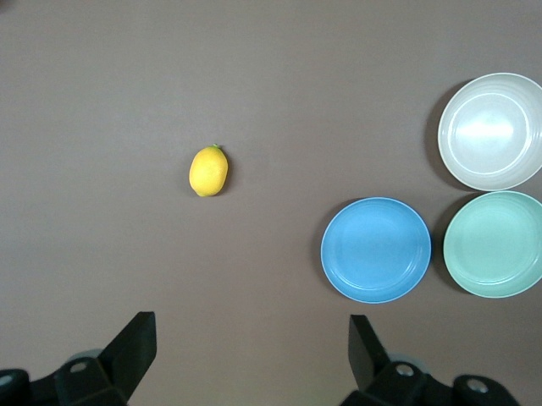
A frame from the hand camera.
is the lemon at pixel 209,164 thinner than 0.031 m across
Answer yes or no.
no
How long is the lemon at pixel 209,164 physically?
0.094 m
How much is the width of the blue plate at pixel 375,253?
0.196 m
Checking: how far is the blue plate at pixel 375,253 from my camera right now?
0.611 m
